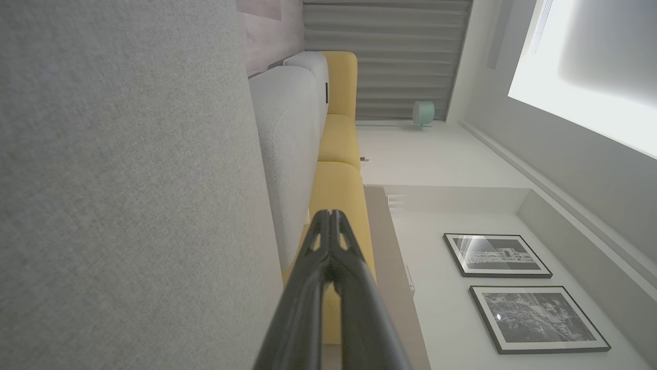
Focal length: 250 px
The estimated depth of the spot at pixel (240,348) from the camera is 1 foot.
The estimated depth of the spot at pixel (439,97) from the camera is 12 feet.
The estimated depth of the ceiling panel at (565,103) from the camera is 7 feet.
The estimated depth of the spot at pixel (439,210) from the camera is 8 feet.
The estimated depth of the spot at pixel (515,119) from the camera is 9 feet.
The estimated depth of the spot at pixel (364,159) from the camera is 9 feet.
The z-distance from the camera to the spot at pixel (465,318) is 5 feet.
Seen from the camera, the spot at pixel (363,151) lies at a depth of 9 feet.
